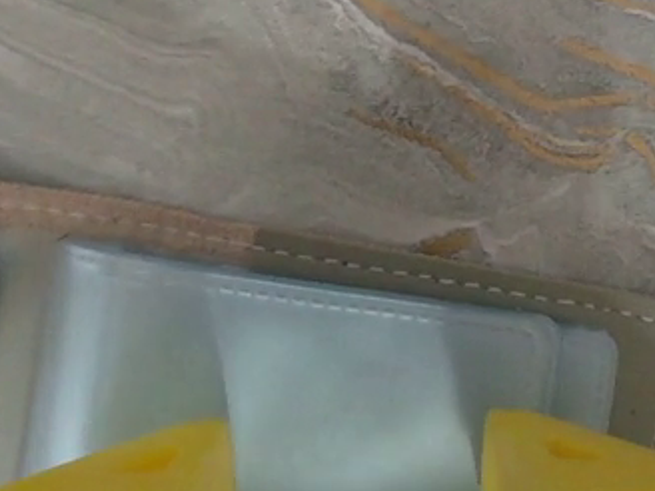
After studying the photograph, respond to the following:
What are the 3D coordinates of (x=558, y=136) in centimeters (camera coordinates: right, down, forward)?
(3.0, -1.4, 9.9)

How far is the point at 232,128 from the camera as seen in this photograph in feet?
0.335

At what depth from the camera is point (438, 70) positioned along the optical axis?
0.325 feet

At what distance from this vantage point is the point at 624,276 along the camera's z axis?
101 millimetres

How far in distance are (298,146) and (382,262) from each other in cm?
1.9

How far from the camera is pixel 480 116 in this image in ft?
0.327

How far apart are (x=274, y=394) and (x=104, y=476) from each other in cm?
2.7

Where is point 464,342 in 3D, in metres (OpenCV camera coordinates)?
(0.017, 0.012, 0.100)

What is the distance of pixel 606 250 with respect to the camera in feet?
0.332

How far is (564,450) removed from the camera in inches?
3.28

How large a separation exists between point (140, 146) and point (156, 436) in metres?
0.037

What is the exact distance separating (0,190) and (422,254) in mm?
57

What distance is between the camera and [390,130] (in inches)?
3.97

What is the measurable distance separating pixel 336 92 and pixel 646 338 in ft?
0.170

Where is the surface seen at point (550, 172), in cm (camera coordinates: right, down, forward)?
(2.9, -1.0, 10.0)

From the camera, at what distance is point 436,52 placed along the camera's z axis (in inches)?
3.89

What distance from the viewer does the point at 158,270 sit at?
10.1cm
